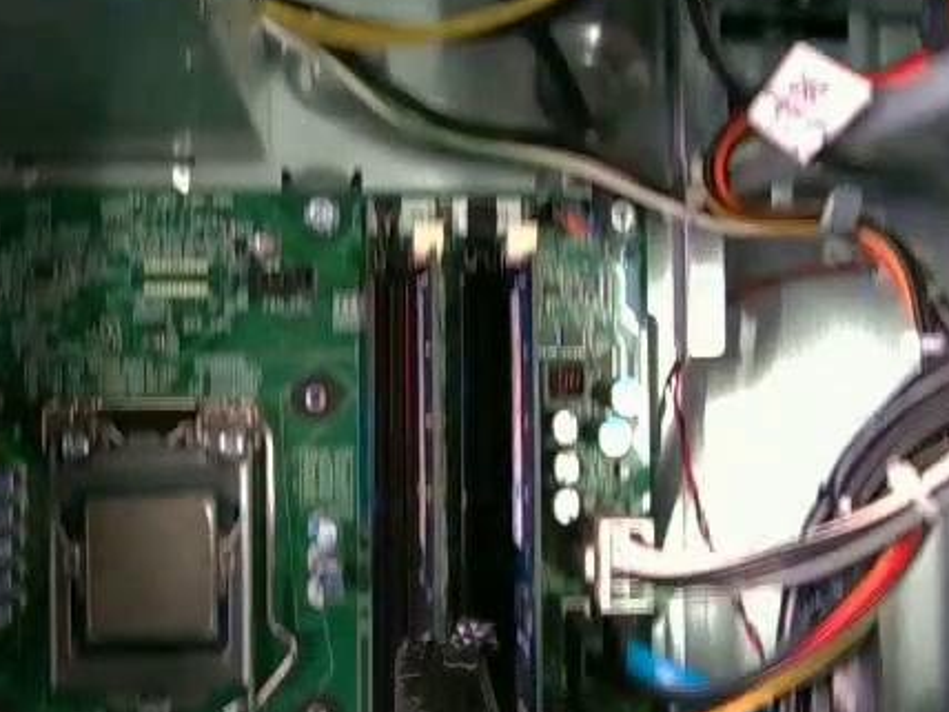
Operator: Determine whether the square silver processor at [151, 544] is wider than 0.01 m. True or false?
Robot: true
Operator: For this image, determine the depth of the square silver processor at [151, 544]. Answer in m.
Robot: 0.201 m, roughly.
